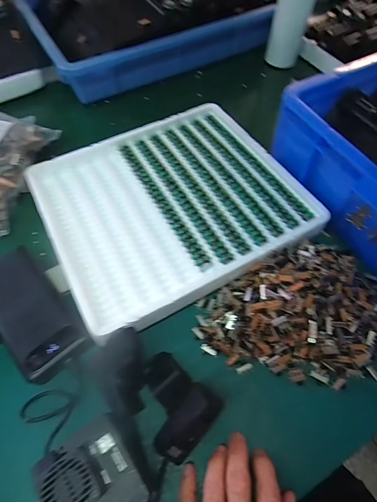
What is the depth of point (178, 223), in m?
0.398
